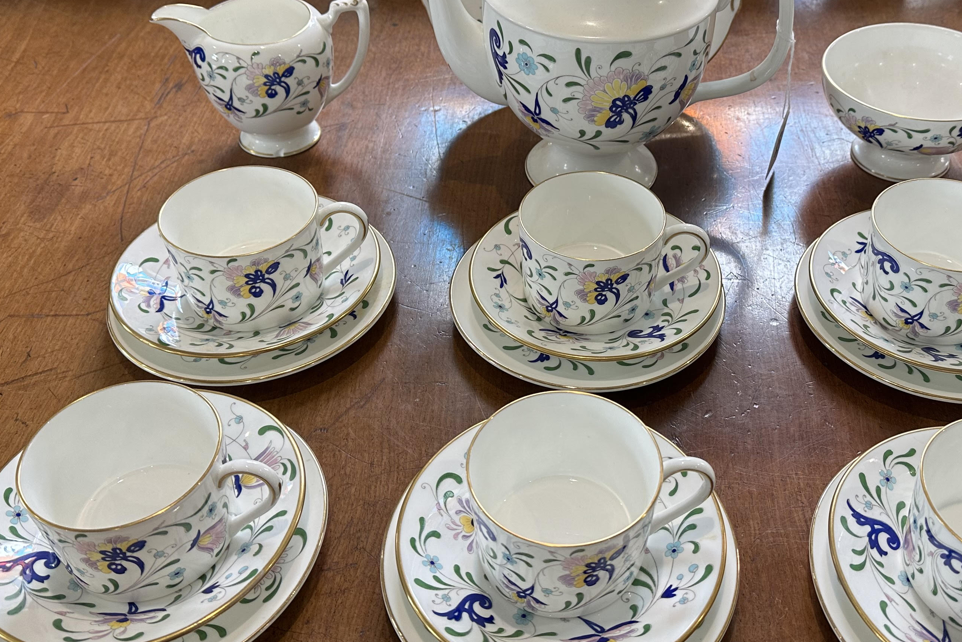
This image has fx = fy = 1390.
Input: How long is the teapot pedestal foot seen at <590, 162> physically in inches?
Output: 3.3
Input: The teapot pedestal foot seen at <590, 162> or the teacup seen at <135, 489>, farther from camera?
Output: teapot pedestal foot
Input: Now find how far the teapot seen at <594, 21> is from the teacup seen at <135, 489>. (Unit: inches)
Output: 13.9
